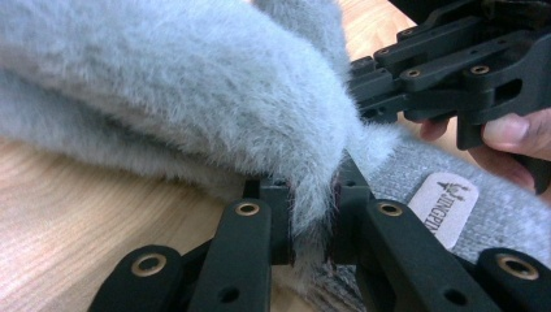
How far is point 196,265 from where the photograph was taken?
65mm

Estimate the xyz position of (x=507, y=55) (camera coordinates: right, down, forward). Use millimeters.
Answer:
(90, -39, 109)

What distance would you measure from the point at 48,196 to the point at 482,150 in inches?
8.05

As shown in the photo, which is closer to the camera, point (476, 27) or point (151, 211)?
point (151, 211)

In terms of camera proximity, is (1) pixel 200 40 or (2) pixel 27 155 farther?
(2) pixel 27 155

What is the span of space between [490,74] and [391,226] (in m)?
0.081

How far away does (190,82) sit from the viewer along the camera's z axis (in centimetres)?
8.0

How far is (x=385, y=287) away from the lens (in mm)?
67

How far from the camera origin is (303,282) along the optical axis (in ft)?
0.312

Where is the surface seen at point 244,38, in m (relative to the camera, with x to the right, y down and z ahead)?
(-0.009, -0.035, 0.083)

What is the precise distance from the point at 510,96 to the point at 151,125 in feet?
0.447

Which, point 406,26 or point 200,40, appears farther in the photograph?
point 406,26

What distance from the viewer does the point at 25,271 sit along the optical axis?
0.090 meters

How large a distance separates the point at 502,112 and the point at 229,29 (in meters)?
0.114

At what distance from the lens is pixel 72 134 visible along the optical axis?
0.291ft

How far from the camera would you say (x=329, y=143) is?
0.089 meters

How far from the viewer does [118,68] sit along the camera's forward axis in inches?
3.03
